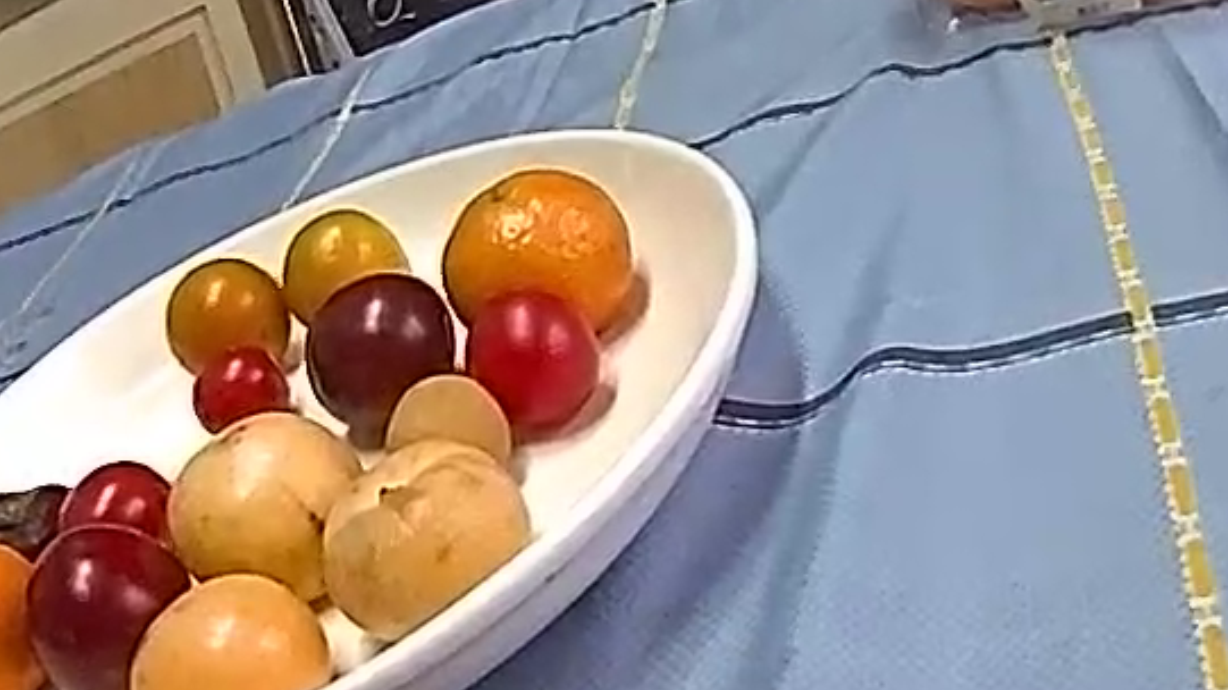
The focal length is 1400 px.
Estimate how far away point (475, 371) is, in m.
0.322
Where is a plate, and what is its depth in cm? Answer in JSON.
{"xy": [91, 400], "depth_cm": 41.6}
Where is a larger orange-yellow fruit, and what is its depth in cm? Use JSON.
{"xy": [545, 225], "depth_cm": 34.2}
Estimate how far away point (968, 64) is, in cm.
43.4
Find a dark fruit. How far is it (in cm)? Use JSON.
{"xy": [380, 327], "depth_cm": 34.0}
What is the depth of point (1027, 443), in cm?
27.3
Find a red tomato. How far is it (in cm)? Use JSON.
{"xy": [532, 348], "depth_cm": 31.9}
